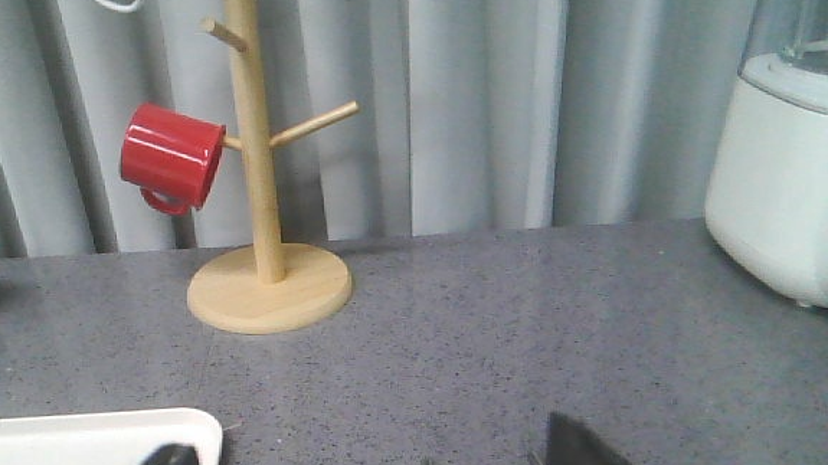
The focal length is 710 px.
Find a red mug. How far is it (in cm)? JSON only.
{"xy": [170, 150], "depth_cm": 54.6}
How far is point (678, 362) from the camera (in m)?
0.531
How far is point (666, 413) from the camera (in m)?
0.483
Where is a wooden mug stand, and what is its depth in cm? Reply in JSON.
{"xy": [270, 287], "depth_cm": 63.2}
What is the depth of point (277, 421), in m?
0.492
